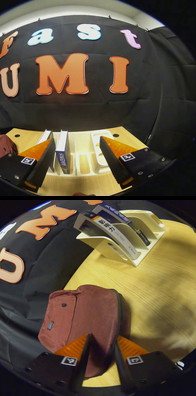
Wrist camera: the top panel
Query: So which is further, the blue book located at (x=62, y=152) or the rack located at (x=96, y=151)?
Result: the rack
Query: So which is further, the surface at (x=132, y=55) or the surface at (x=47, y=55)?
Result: the surface at (x=132, y=55)
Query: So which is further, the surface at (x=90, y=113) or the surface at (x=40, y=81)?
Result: the surface at (x=90, y=113)
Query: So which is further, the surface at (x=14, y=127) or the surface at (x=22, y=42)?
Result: the surface at (x=14, y=127)
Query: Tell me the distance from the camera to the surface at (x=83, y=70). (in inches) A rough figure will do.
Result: around 21 inches
